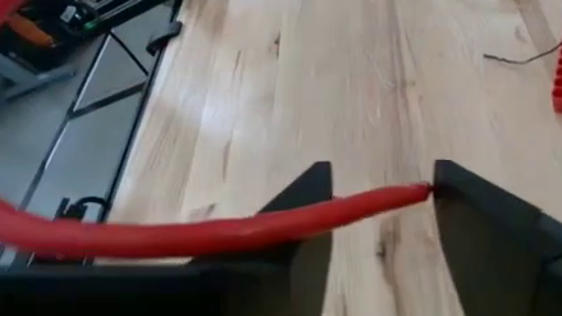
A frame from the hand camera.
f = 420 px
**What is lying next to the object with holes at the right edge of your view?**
A thin dark wire is lying next to it.

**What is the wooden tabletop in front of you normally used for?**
Working on or putting things on

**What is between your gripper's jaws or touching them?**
A long, thin red object, like a cable

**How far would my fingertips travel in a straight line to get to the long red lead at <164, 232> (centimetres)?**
5.7 cm

